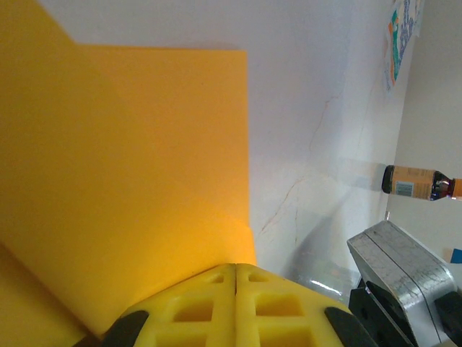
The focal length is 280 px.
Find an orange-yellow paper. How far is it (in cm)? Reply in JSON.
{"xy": [98, 220], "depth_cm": 5.7}
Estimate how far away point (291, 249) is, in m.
0.153
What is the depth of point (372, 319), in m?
0.167
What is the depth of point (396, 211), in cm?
61.2
